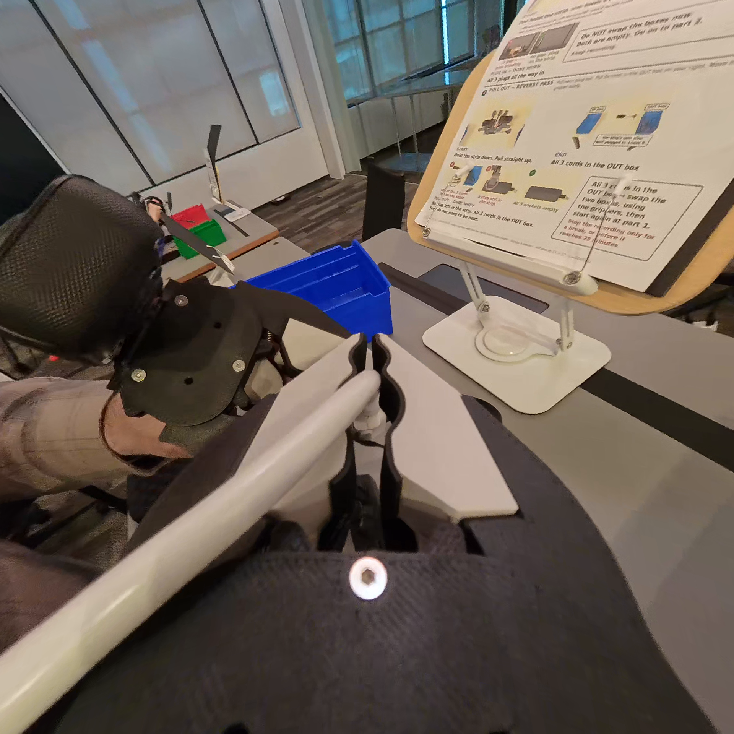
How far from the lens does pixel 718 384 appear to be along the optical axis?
1.159 ft

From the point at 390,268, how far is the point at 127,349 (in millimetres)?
641

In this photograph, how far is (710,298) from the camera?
1.426 metres

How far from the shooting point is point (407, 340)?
21.06 inches

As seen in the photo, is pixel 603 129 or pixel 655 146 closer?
pixel 655 146

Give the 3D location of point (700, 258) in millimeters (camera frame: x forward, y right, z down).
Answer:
(227, 245, -80)

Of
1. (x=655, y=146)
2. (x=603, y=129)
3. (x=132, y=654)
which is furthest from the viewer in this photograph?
(x=603, y=129)

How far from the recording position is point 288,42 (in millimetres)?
4031

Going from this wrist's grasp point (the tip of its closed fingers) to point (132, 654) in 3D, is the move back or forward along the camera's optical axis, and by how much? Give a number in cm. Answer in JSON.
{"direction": "back", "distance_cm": 11.1}

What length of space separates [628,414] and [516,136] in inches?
13.31

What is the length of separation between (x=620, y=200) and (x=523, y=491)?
0.319 meters

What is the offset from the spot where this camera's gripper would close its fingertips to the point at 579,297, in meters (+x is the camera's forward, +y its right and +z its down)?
(0.131, 0.195, -0.049)

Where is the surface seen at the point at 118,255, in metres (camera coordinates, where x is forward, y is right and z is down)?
(0.077, -0.062, -0.028)

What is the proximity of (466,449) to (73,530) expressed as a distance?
2262mm

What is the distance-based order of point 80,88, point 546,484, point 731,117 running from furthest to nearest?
point 80,88, point 731,117, point 546,484

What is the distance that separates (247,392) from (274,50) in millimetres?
5796

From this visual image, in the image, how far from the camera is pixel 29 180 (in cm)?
248.4

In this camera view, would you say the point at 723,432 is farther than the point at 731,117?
Yes

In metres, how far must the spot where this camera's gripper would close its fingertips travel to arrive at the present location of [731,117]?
0.316

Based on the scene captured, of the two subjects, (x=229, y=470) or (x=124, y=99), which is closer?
(x=229, y=470)

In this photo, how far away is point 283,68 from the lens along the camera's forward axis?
4.133m

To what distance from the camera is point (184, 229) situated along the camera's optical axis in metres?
1.307

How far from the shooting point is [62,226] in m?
0.071

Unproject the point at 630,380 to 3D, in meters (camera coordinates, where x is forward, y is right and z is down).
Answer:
(0.382, 0.327, 0.017)

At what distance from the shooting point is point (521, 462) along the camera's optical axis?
0.075m

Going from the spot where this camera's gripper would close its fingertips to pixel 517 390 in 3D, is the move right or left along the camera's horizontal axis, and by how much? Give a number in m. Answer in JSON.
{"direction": "right", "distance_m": 0.199}

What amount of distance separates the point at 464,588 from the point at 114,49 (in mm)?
5532
